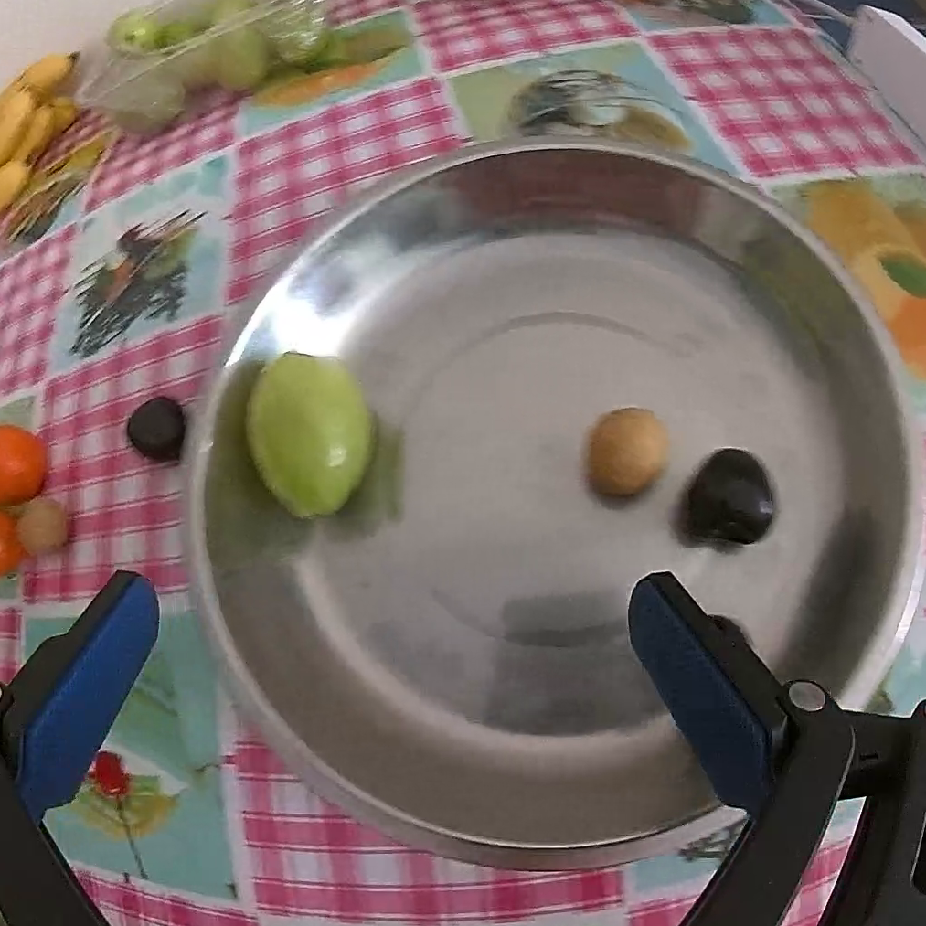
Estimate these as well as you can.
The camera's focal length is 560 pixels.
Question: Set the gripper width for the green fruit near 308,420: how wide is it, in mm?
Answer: It measures about 40 mm.

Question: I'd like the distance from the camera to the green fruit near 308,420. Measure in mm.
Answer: Close to 168 mm.

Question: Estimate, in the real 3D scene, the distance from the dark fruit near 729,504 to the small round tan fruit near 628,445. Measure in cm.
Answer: 3.4 cm

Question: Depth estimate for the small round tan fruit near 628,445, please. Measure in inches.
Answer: It's about 5.8 in away.

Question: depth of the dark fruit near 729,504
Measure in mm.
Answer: Roughly 132 mm from the viewpoint.

